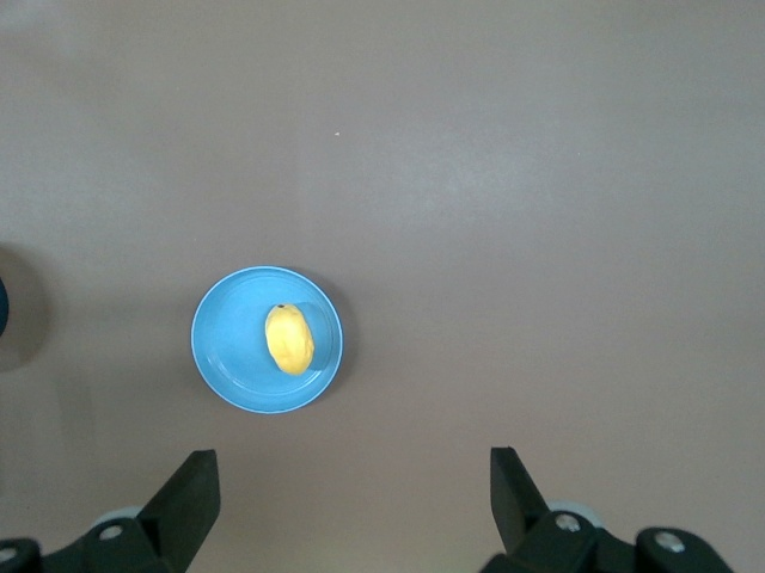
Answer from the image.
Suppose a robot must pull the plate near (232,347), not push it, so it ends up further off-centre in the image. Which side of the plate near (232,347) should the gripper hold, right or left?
left
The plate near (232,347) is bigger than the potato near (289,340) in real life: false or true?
true
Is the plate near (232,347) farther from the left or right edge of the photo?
right
